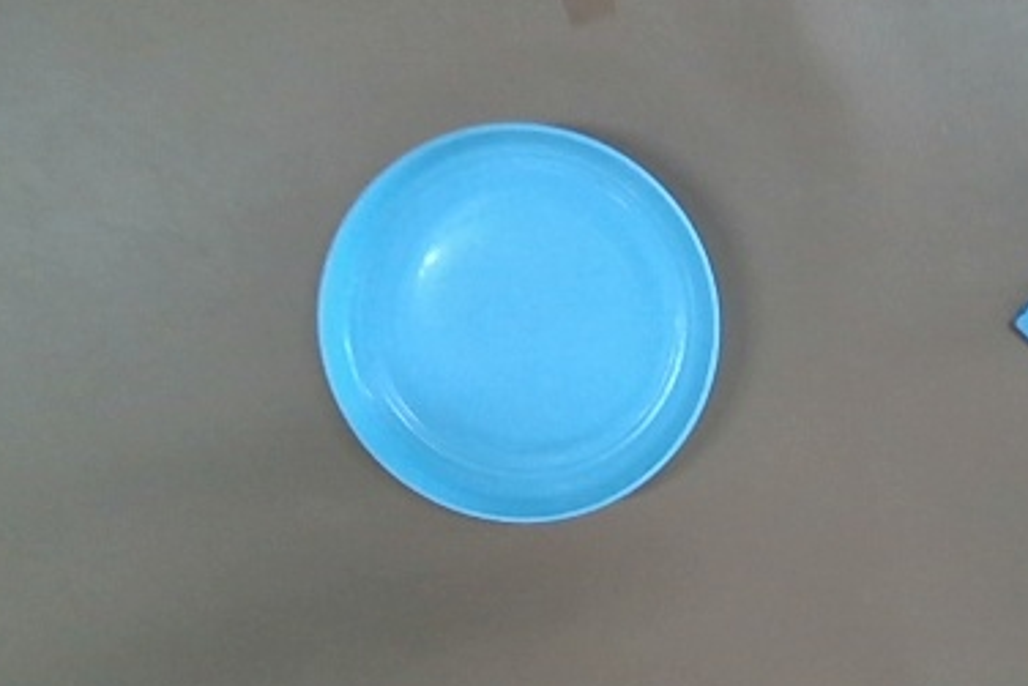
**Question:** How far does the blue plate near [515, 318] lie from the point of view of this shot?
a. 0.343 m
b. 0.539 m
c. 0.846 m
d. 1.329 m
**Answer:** b. 0.539 m

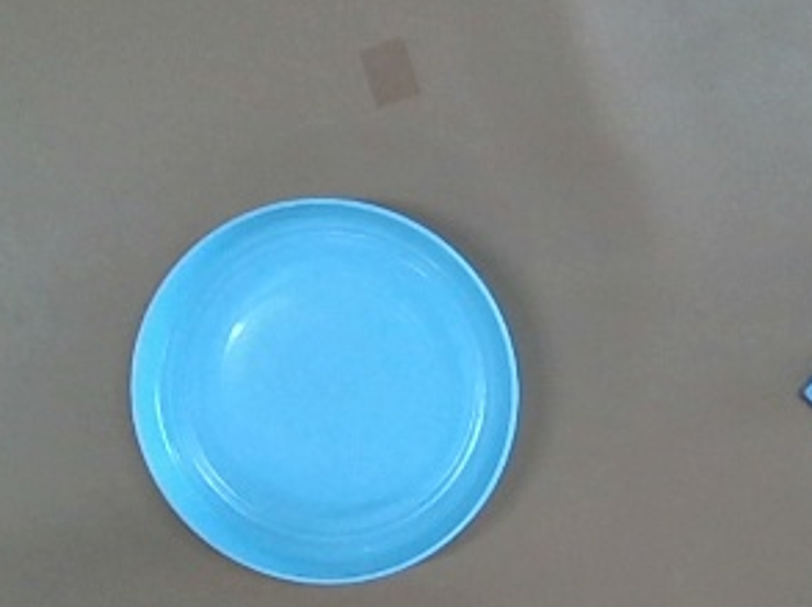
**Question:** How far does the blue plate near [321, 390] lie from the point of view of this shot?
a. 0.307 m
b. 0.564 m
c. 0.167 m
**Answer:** b. 0.564 m

